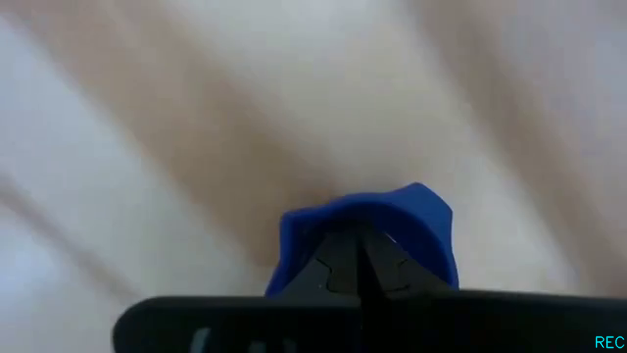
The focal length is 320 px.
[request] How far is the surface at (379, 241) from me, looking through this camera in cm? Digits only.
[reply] 8.5
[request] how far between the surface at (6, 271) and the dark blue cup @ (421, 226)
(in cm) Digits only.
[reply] 13.1
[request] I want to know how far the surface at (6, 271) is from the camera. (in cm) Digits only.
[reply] 9.8
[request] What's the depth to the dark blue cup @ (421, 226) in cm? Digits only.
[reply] 10.3
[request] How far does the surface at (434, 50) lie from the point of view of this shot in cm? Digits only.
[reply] 9.3
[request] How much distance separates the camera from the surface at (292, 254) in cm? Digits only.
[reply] 10.2
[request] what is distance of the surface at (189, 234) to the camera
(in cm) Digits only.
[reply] 10.0
